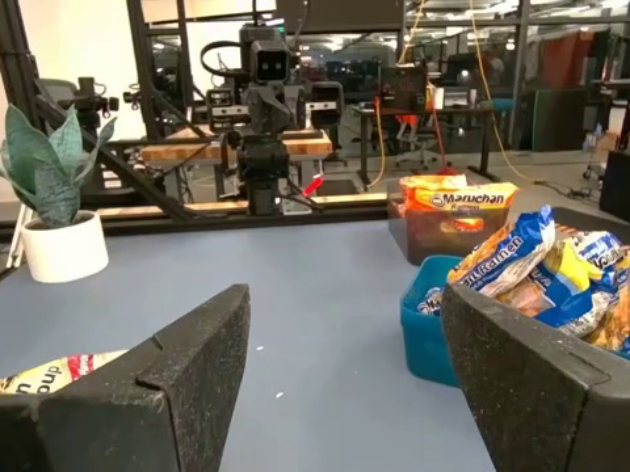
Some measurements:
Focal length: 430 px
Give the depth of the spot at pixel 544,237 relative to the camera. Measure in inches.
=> Roughly 11.8 inches from the viewpoint.
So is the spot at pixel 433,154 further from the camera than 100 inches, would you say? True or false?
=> true
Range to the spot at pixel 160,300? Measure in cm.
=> 50.7 centimetres.
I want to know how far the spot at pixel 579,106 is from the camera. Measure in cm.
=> I'd estimate 486.6 centimetres.
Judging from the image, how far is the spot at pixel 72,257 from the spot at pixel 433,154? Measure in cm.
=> About 441.3 centimetres, straight-line.
